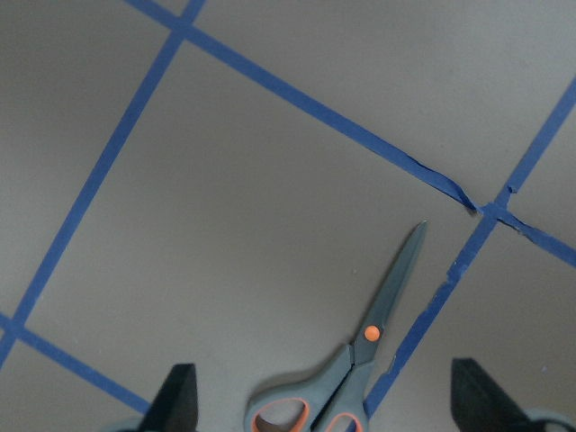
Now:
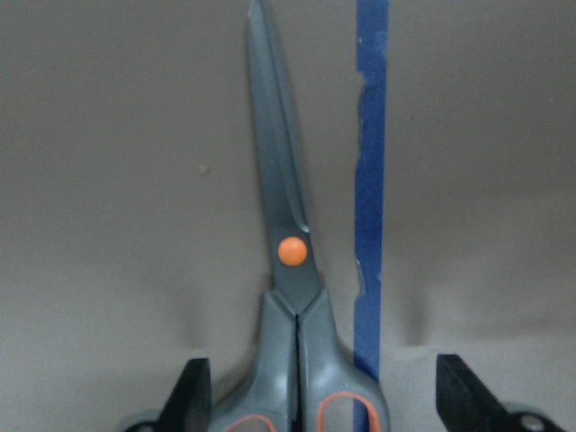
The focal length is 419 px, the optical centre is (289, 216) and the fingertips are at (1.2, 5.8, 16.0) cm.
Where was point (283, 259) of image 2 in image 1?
[365, 334]
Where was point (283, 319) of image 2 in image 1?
[347, 361]
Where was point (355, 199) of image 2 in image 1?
[411, 327]
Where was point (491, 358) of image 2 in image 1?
out of view
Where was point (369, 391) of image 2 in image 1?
[364, 423]
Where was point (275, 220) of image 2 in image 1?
[374, 315]
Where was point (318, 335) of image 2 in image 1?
[358, 380]
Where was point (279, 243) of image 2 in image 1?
[368, 326]
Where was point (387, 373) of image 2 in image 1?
[375, 421]
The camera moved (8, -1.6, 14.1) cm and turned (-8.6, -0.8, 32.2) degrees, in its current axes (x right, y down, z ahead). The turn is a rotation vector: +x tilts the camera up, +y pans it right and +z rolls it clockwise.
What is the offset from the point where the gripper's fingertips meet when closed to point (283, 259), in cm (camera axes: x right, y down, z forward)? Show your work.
Same point in image 1: (365, 334)
Lens distortion: small
With the camera's turn undone = (365, 334) rotated by (8.6, 0.8, -32.2) degrees = (402, 213)
Parallax in x = 402 − 283 = 119 px
Pixels from centre = 402 − 289 = 113 px
Depth = (focal length × move right − pixels from centre × move ahead) ÷ parallax = (419 × 8 − 113 × 14.1) ÷ 119 = (3352 − 1593.3) ÷ 119 = 1758.7 ÷ 119 = 14.8 cm
Right of the camera = (x − centre x) × depth ÷ focal length = (283 − 289) × 14.8 ÷ 419 = -0.2 cm
Down from the camera = (y − centre y) × depth ÷ focal length = (259 − 216) × 14.8 ÷ 419 = 1.5 cm
From the fingertips = (right, down, depth) − fingertips = (-0.2, 1.5, 14.8) − (1.2, 5.8, 16.0) = (-1.4, -4.3, -1.2) cm
Is that point where the fingertips would close? no
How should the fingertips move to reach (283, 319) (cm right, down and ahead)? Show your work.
Same point in image 1: (347, 361)
Lens distortion: small
With the camera's turn undone = (347, 361) rotated by (8.6, 0.8, -32.2) degrees = (400, 245)
Parallax in x = 400 − 283 = 117 px
Pixels from centre = 400 − 289 = 111 px
Depth = (focal length × move right − pixels from centre × move ahead) ÷ parallax = (419 × 8 − 111 × 14.1) ÷ 117 = (3352 − 1565.1) ÷ 117 = 1786.9 ÷ 117 = 15.3 cm
Right of the camera = (x − centre x) × depth ÷ focal length = (283 − 289) × 15.3 ÷ 419 = -0.2 cm
Down from the camera = (y − centre y) × depth ÷ focal length = (319 − 216) × 15.3 ÷ 419 = 3.8 cm
From the fingertips = (right, down, depth) − fingertips = (-0.2, 3.8, 15.3) − (1.2, 5.8, 16.0) = (-1.4, -2.0, -0.7) cm
Is that point where the fingertips would close? no
